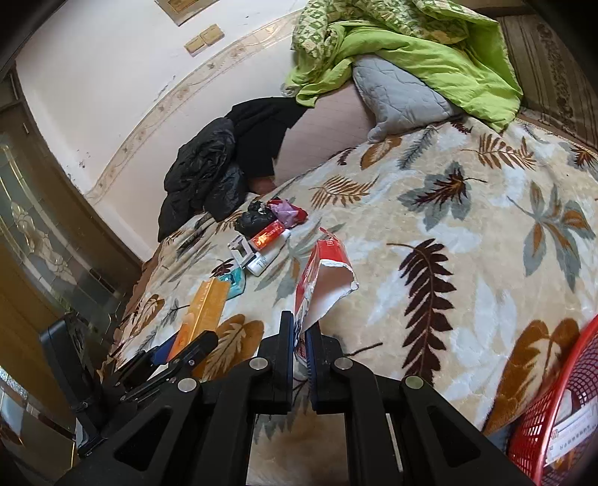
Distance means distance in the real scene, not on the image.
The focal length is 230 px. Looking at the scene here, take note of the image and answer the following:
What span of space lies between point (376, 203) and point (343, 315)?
206 millimetres

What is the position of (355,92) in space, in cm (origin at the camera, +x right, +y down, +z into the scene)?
(19.6, -53.1, 57.9)

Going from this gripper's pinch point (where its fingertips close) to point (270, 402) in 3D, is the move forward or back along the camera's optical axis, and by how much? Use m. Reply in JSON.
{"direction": "back", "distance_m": 0.063}

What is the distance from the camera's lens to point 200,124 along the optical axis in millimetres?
838

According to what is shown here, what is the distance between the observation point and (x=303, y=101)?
628mm

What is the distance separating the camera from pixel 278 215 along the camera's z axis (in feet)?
1.345

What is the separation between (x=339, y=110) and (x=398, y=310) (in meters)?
0.655

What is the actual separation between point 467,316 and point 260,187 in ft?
2.299

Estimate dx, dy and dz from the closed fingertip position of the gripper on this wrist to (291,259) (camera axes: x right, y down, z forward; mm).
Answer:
(-7, -34, 240)

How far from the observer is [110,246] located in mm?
982

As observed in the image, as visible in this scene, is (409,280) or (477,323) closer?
(477,323)

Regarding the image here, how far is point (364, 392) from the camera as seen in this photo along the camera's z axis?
0.204ft

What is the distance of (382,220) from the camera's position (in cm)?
31.8

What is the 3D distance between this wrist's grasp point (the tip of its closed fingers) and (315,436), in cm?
13.0

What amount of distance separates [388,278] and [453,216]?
0.410 feet

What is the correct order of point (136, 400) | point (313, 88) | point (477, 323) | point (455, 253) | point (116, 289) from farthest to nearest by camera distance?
point (116, 289) → point (313, 88) → point (455, 253) → point (477, 323) → point (136, 400)

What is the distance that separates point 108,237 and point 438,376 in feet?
4.780

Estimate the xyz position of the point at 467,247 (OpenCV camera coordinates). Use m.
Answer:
(0.190, -0.012, 0.202)

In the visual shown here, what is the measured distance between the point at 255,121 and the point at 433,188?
639mm

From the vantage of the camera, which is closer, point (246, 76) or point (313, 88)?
point (313, 88)

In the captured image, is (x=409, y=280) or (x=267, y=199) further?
(x=267, y=199)

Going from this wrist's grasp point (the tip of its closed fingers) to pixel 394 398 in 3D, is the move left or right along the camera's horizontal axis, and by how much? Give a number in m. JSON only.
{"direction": "right", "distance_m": 0.033}

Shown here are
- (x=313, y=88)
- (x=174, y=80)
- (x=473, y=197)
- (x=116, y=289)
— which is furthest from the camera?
(x=116, y=289)

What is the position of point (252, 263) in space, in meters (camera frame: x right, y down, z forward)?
(-0.072, 0.009, 0.379)

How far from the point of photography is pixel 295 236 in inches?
16.14

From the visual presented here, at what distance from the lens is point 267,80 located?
2.461 ft

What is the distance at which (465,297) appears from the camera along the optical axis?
0.171 m
